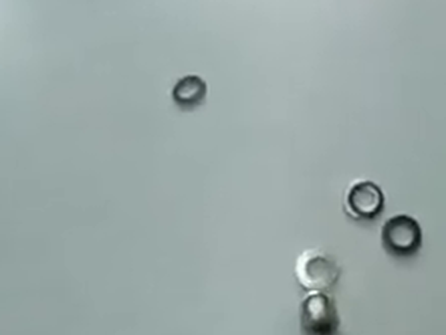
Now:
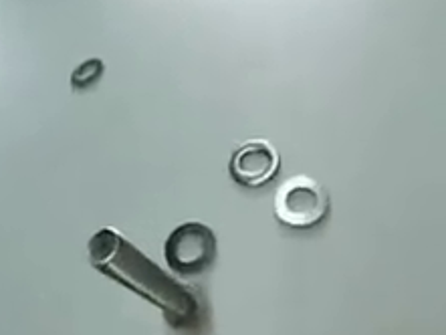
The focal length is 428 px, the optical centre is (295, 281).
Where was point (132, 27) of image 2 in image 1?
[222, 38]
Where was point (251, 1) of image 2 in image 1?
[336, 23]
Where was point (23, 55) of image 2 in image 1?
[101, 54]
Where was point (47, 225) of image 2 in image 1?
[174, 234]
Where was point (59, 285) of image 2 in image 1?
[196, 289]
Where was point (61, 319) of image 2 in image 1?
[202, 318]
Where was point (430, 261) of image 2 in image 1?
out of view
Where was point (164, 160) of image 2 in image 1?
[282, 182]
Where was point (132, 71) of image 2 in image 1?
[233, 88]
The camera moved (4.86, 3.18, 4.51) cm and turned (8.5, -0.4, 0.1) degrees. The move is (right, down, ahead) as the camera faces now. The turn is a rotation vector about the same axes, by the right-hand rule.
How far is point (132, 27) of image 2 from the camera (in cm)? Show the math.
Same point in image 1: (222, 38)
Lens distortion: too large to triangulate
Depth by eye ≈ 19.3 cm
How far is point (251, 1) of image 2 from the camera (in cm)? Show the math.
Same point in image 1: (336, 23)
Lens distortion: too large to triangulate
Depth by eye ≈ 19.0 cm
